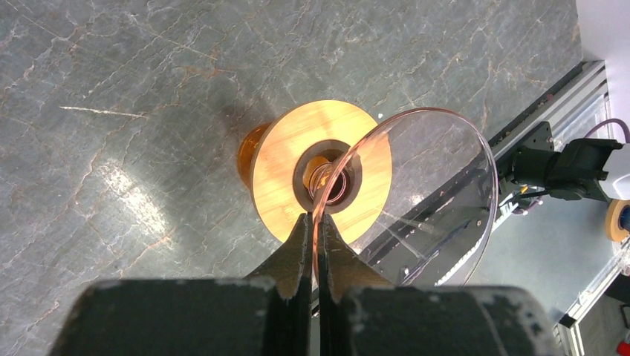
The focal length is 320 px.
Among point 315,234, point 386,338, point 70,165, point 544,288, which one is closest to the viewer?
point 386,338

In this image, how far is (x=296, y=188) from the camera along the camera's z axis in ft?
0.781

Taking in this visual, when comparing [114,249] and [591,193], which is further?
[591,193]

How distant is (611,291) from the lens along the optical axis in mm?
2733

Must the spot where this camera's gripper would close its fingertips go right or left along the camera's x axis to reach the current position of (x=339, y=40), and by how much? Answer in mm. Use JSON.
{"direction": "right", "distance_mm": 25}

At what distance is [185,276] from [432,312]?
373mm

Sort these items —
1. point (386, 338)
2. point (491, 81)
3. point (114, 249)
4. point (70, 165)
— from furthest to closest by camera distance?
point (491, 81)
point (114, 249)
point (70, 165)
point (386, 338)

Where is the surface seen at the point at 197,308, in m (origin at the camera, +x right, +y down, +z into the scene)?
(-0.012, 0.013, 0.032)

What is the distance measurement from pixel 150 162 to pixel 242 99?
0.114 meters

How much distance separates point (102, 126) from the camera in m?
0.295

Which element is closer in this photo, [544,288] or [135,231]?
[135,231]

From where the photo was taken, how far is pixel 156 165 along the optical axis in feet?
1.053

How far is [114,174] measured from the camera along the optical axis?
1.005 feet

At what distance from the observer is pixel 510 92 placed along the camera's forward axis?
0.537 meters

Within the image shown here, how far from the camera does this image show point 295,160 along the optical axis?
0.234 m

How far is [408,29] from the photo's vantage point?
1.388ft

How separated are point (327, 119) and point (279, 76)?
148mm

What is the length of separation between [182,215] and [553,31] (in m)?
0.667

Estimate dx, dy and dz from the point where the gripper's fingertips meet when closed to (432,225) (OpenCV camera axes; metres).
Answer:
(0.069, 0.009, 0.043)

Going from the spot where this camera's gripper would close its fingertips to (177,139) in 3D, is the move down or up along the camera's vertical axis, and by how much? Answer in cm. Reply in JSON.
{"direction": "up", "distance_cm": 5.8}

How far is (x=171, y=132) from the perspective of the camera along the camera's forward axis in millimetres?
321

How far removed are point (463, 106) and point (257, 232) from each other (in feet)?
1.192

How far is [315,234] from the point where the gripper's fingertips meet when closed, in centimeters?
3.4

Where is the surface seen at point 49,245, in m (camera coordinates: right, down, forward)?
(-0.250, 0.062, 0.294)

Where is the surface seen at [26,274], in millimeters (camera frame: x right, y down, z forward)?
(-268, 88, 290)

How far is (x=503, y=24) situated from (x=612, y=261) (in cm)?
73.8

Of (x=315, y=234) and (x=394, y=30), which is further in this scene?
(x=394, y=30)
